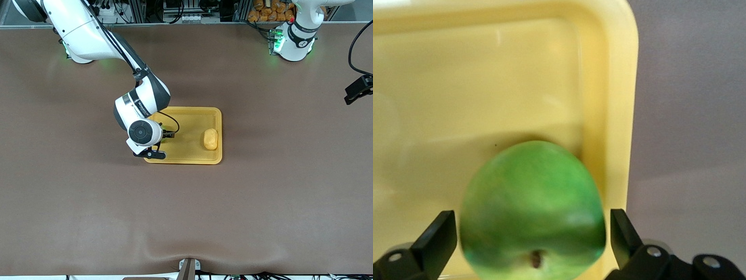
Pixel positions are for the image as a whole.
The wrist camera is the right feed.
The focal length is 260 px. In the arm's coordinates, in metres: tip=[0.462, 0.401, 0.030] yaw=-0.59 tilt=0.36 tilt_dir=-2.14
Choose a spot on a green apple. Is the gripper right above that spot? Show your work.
Green apple: pixel (531, 216)
Spot straight below the gripper: (533, 214)
Offset right in the picture ≈ 0.001 m
Offset up in the picture ≈ 0.031 m
Picture right, in the arm's axes = (cos(yaw), sin(yaw)) = (cos(-0.59), sin(-0.59)) = (0.831, -0.556)
Picture up, in the arm's axes = (-sin(yaw), cos(yaw)) = (0.556, 0.831)
Move = offset right * picture right + offset up * picture up = 0.001 * (0.831, -0.556) + 0.031 * (0.556, 0.831) = (0.018, 0.025) m
New position = tip + move = (0.462, 0.401) + (0.018, 0.025) = (0.480, 0.426) m
Distance to move = sqrt(0.018^2 + 0.025^2) = 0.031 m
Lined up (within 0.02 m)? 0.031 >= 0.02, so no
